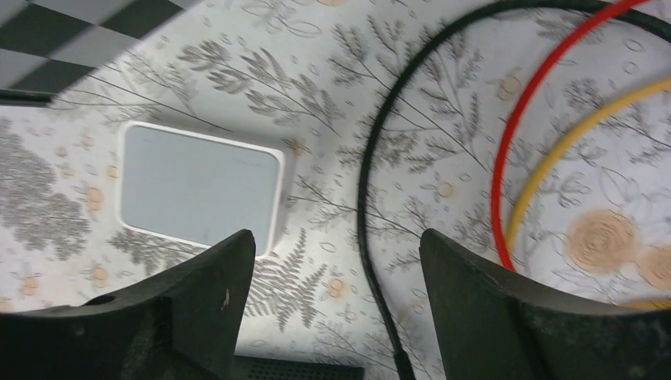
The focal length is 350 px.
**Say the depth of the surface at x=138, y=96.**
It's roughly 227 mm from the lens.

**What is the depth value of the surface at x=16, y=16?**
Approximately 156 mm.

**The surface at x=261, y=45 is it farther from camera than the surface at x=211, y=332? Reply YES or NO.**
YES

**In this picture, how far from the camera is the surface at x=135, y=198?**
About 216 mm.

